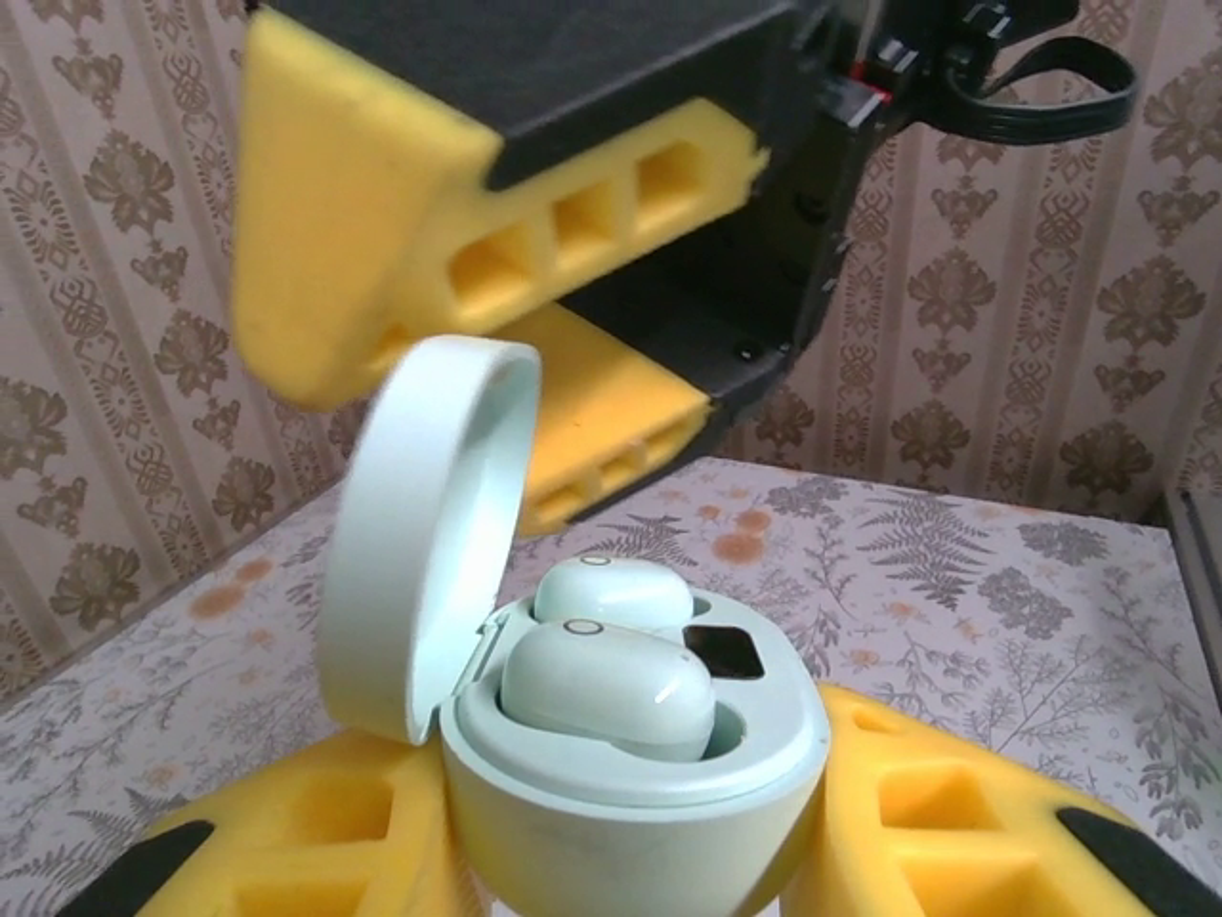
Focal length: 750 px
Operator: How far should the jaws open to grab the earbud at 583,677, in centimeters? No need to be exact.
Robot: Something like 1 cm.
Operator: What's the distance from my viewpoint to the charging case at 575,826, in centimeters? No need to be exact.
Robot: Depth: 6 cm.
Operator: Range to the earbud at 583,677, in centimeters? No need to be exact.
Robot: 7 cm from the camera.
